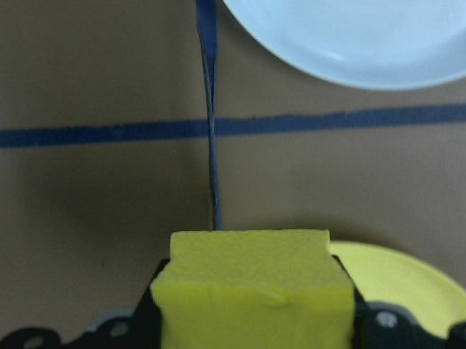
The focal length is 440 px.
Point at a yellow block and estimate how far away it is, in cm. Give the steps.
Position in the image: (257, 289)
Endpoints: (151, 289), (352, 289)
Apparent span = 352 - 151 = 201 px
Actual span: about 5.6 cm
Distance = focal length * actual span / apparent span = 440 * 5.6 / 201 = 12.3 cm
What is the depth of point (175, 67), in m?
0.24
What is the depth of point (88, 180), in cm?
24.8
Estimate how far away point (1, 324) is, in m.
0.26
